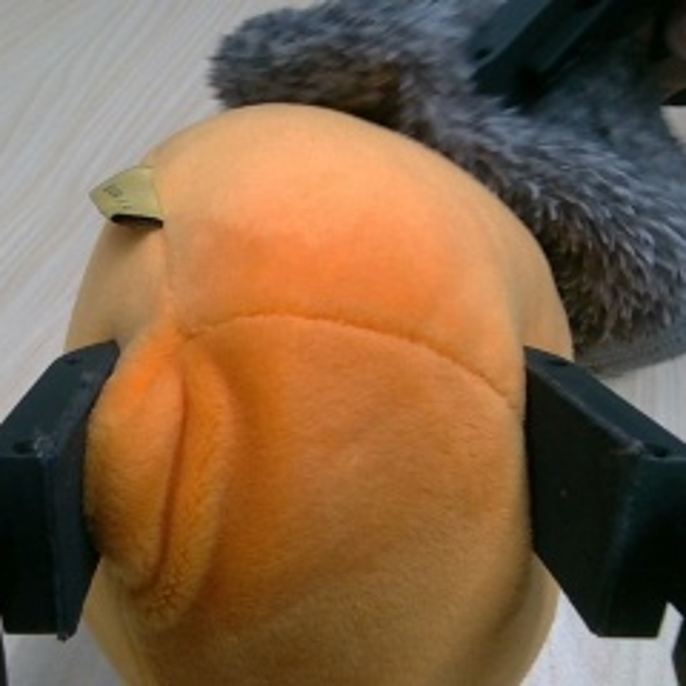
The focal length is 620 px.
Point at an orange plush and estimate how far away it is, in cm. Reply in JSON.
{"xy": [332, 298], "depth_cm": 7.9}
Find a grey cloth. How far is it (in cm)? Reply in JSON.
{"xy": [581, 161], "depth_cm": 13.1}
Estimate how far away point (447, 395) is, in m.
0.078
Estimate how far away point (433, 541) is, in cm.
7.7
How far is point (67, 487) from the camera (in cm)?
7.3
